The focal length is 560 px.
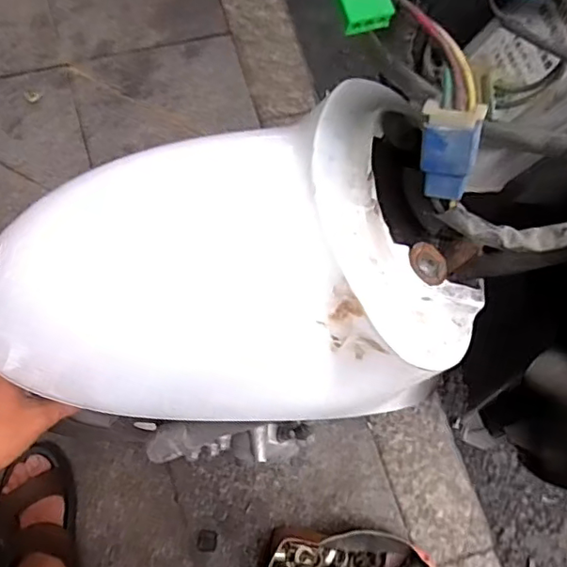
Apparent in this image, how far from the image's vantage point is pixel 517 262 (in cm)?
33.0

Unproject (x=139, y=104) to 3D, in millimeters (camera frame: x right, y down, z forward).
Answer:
(-250, -301, 954)

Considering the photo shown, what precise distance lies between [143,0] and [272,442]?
2.732 ft

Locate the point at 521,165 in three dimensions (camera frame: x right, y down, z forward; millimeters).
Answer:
(105, -52, 274)

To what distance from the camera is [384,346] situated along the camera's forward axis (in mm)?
304

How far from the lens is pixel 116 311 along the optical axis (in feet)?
1.19

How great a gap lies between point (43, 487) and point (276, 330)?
1.790 ft

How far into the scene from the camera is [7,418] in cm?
39.4

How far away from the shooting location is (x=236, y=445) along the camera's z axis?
1.790ft

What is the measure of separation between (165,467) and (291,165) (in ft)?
1.91

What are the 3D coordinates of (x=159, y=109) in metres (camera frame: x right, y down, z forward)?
(-0.218, -0.295, 0.962)

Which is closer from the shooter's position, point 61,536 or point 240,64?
point 61,536

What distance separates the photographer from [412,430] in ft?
2.77

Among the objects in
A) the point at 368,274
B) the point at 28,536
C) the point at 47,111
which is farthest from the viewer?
the point at 47,111

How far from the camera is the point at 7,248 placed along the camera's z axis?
35.0 centimetres

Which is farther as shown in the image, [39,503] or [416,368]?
[39,503]

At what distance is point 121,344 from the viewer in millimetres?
364

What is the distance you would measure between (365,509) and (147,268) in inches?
22.89

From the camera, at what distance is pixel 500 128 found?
237 mm

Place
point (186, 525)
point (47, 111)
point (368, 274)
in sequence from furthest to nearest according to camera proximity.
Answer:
point (47, 111), point (186, 525), point (368, 274)

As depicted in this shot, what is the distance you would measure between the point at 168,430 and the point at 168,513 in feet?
0.98

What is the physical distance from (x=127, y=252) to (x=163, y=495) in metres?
0.52

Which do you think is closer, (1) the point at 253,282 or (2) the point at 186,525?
(1) the point at 253,282
